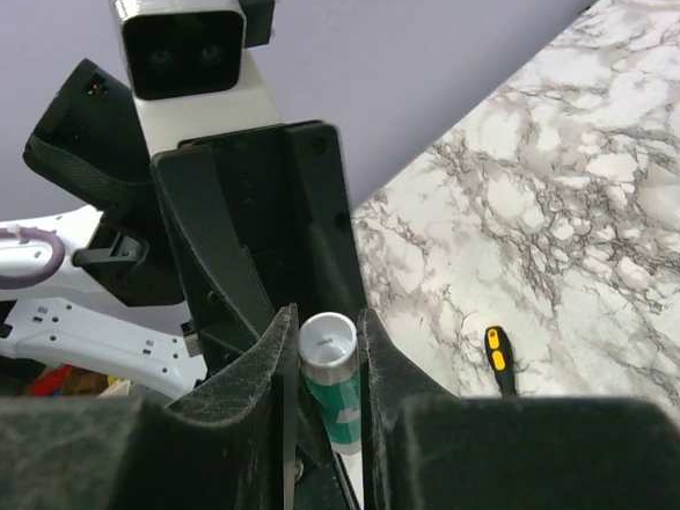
| the spot at pixel (x=322, y=330) depth value | 13.9 cm |
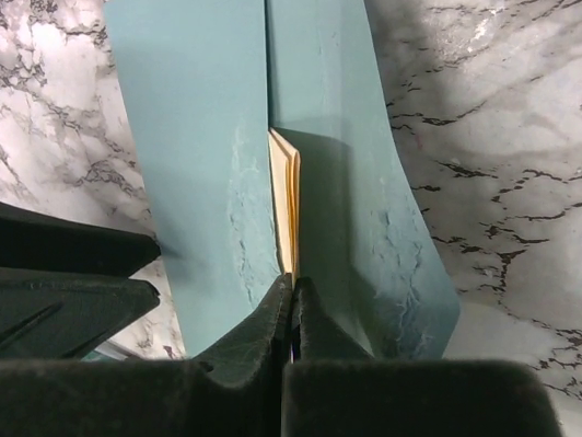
| the spot at pixel (x=43, y=56) depth value | 23.8 cm |
